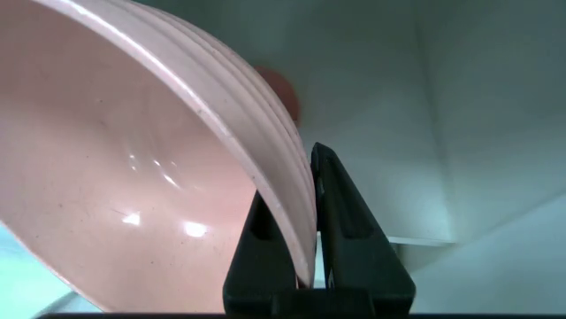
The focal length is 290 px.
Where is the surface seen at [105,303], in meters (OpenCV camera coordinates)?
(-0.083, 0.066, 0.135)

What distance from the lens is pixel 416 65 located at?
328 mm

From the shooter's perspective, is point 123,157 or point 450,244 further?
point 450,244

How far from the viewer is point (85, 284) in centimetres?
13.5

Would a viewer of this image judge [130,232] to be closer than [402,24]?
Yes

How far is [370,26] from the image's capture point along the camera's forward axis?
1.197 feet

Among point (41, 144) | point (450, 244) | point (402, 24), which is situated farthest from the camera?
point (402, 24)

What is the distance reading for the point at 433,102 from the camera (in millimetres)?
304

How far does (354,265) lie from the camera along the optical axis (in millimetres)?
70

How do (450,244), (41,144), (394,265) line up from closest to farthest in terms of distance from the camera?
(394,265), (41,144), (450,244)

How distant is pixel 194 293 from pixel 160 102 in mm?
93

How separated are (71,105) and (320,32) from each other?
31.4 centimetres

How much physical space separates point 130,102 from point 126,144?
24 millimetres

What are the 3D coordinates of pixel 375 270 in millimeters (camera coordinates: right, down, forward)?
(22, 26, 69)

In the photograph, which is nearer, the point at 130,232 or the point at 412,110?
the point at 130,232

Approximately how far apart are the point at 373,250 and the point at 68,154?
0.464 feet

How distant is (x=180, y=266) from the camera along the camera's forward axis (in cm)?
14.7

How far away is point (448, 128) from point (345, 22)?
0.191m

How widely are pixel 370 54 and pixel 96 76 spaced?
30.3 cm

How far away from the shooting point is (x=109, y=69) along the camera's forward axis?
0.119 metres

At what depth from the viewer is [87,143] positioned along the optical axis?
5.48 inches

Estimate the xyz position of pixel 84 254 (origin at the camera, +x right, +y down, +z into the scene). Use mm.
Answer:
(-95, 44, 138)

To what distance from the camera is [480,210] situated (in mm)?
226
